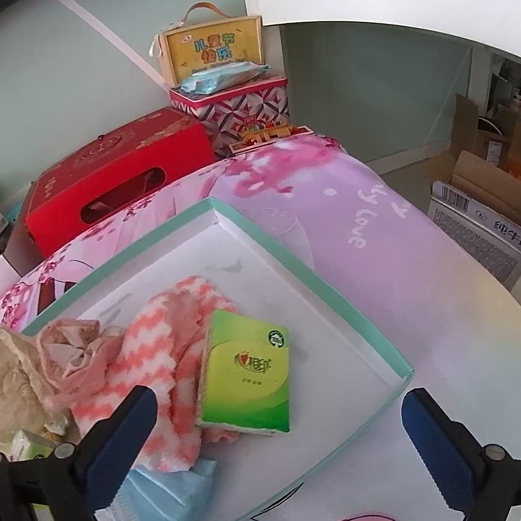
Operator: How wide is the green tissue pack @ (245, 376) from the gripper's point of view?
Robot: 0.047 metres
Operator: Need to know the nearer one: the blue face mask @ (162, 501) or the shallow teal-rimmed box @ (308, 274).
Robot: The blue face mask
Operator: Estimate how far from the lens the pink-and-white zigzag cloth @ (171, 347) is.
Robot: 0.150 metres
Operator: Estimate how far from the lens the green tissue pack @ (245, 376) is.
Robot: 0.150 metres
